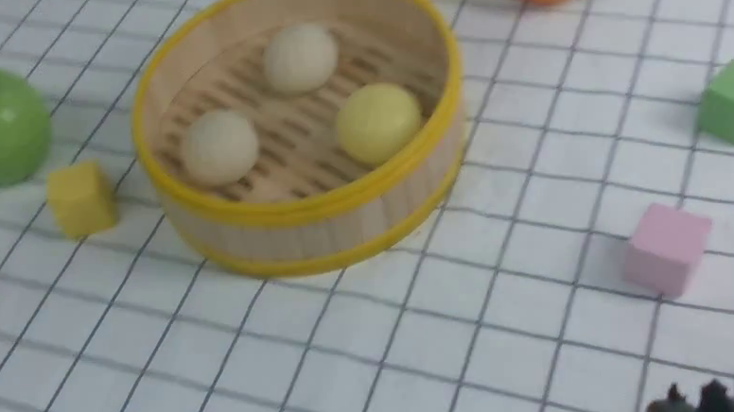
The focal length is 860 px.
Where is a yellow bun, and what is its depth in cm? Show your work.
Position in the image: (377, 124)
Edge pixels: (346, 151), (407, 91)
Size in pixels = √((407 − 346)² + (151 − 91)²) = 86 px
True size ≈ 5.6 cm
Depth = focal length × true size ÷ size in pixels = 860 × 5.6 ÷ 86 = 56.0 cm
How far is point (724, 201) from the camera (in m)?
0.530
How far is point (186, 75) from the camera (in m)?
0.631
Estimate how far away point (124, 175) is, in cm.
64.0
